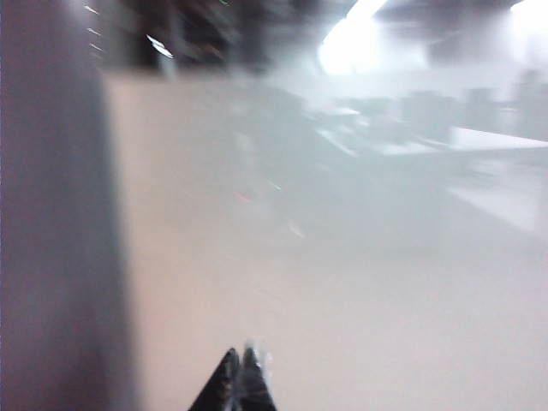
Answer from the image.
**Question:** how much further back is the point at (136,345) compared to the point at (12,125)
1) 57 millimeters
2) 87 millimeters
**Answer:** 2

**Question:** What's the spatial distance between the point at (157,241) and the point at (532,388)?
1) 337 millimeters
2) 215 millimeters
3) 527 millimeters
4) 824 millimeters
**Answer:** 3

**Question:** What distance is there between the point at (60,274) and the point at (136,345)?
1) 136 millimeters
2) 44 millimeters
3) 64 millimeters
4) 94 millimeters
**Answer:** 1

